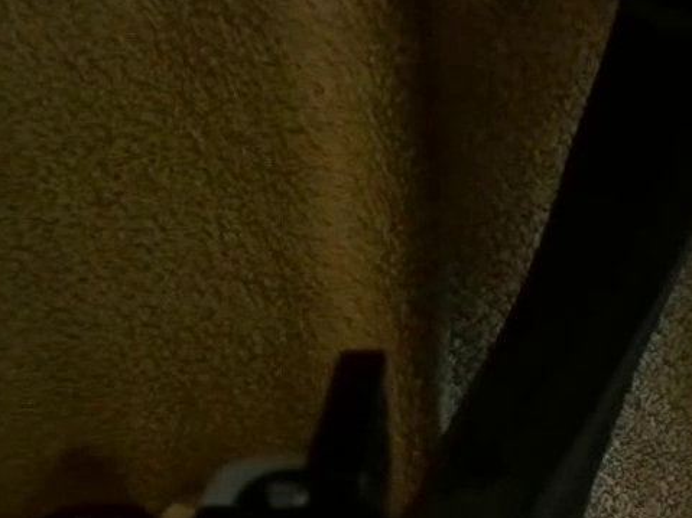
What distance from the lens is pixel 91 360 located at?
312mm

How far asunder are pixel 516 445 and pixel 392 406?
7.4cm

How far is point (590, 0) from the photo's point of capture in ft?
1.001

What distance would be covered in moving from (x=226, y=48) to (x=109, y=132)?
1.54 inches

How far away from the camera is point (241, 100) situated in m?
0.301

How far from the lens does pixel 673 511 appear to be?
34.2 centimetres

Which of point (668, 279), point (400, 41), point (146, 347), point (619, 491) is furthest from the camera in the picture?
point (619, 491)

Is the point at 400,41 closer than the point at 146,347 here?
Yes

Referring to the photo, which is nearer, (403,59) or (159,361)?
(403,59)

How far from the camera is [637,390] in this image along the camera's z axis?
1.089 ft

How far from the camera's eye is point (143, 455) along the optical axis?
0.319 m

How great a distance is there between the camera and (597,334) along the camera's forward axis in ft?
0.763

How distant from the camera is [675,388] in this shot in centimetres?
33.4

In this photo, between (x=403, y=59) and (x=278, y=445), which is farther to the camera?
(x=278, y=445)

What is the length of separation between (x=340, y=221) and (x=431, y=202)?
0.027m

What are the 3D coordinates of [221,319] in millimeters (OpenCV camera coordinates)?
(-35, 17, 313)

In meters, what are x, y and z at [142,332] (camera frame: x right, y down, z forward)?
(-0.057, 0.021, 0.311)

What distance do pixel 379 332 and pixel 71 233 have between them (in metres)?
0.089

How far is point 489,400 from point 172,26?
0.438ft

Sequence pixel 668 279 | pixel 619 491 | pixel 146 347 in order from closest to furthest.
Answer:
pixel 668 279
pixel 146 347
pixel 619 491

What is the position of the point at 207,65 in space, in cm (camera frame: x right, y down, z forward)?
(-3.7, -5.3, 29.8)

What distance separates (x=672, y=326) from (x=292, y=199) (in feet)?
0.418

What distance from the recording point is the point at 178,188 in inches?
11.98
